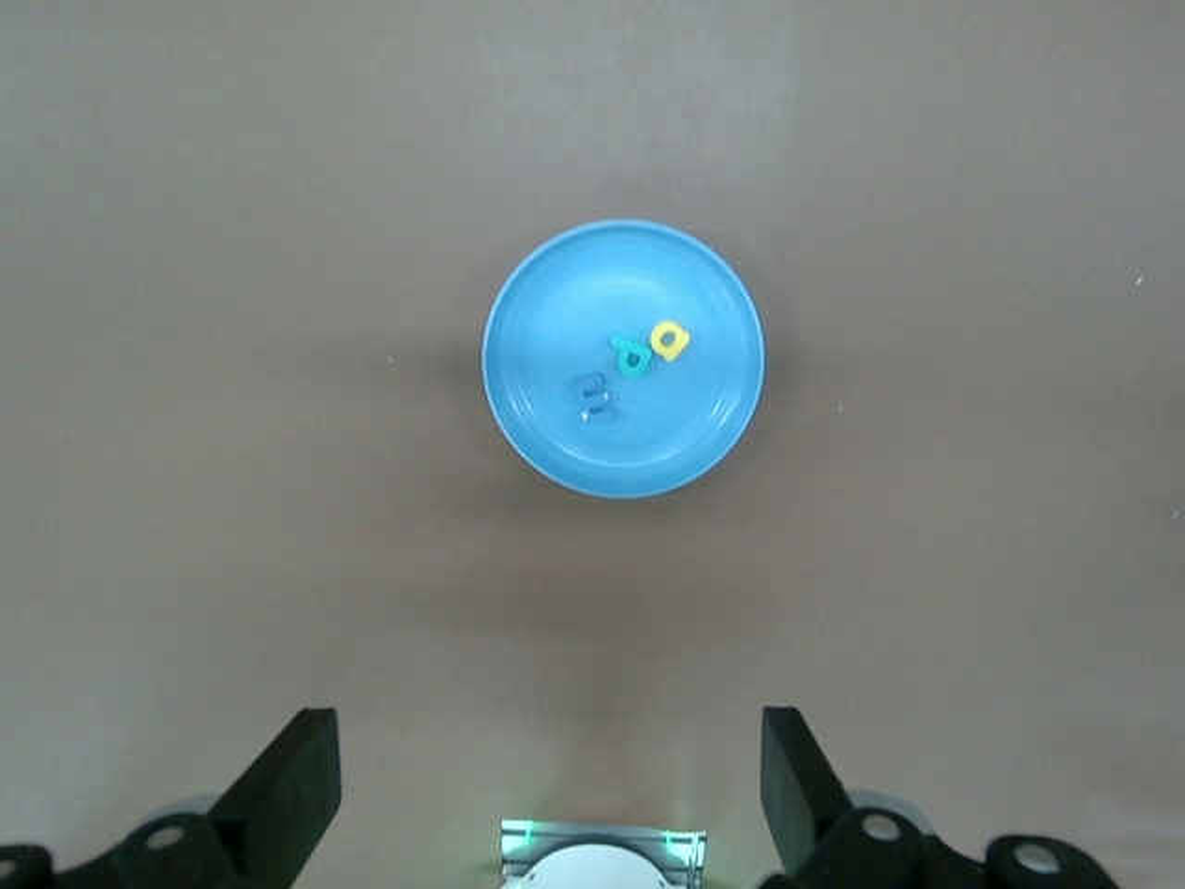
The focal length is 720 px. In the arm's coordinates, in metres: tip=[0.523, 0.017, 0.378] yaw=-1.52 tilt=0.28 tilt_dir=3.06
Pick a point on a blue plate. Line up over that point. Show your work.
Blue plate: at (623, 352)
Where the gripper would land: (601, 351)
Error right in the image: about 0.015 m
Error up in the image: about -0.001 m
Image right, in the arm's axes = (cos(yaw), sin(yaw)) = (cos(-1.52), sin(-1.52)) = (0.051, -0.999)
Image up, in the arm's axes = (-sin(yaw), cos(yaw)) = (0.999, 0.051)
Move = error right * image right + error up * image up = 0.015 * (0.051, -0.999) + (-0.001) * (0.999, 0.051) = (0.000, -0.015) m
New position = tip + move = (0.523, 0.017) + (0.000, -0.015) = (0.523, 0.002) m
Distance to move = sqrt(0.000^2 + (-0.015)^2) = 0.015 m
Already lined up (within 0.02 m)? 0.015 < 0.02, so yes
